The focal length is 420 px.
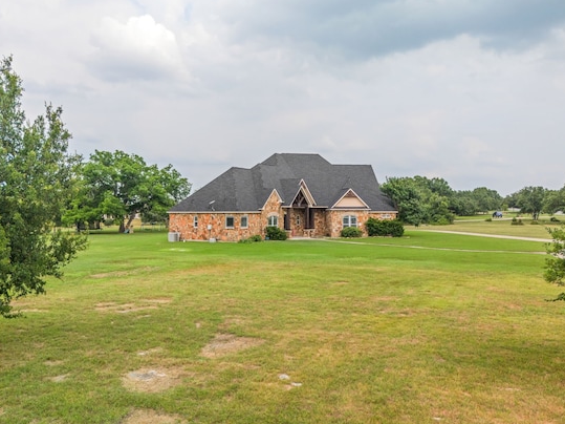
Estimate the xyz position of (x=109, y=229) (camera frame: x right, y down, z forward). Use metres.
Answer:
(-32.33, 3.23, 78.92)

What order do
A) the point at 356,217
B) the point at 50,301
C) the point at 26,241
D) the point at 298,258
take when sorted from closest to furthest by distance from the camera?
the point at 26,241, the point at 50,301, the point at 298,258, the point at 356,217

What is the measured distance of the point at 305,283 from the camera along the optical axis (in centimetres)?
1698

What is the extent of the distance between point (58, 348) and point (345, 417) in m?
6.60

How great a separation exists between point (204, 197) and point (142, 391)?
3851 centimetres

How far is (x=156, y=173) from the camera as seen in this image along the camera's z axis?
6496 cm

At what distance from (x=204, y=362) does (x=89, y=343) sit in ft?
10.2

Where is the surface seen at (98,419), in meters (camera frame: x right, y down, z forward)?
(-2.61, 2.93, 6.02)

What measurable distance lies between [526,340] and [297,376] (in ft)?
19.2

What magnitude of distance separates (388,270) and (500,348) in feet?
39.5

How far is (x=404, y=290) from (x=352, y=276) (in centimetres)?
363

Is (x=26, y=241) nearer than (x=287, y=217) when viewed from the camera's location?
Yes

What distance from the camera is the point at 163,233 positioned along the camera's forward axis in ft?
202

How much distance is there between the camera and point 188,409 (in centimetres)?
627

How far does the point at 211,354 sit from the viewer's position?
8.71m

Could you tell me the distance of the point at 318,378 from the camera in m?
7.40

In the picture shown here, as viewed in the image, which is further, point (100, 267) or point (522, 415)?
point (100, 267)

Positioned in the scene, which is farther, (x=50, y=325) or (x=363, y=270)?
(x=363, y=270)

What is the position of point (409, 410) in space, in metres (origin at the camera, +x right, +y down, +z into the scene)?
(1.89, 2.95, 6.16)

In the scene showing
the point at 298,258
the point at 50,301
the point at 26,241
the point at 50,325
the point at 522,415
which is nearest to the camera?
the point at 522,415

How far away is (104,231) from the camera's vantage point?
68757 mm

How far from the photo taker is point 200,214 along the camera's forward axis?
43.7 m

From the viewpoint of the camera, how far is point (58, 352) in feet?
29.5
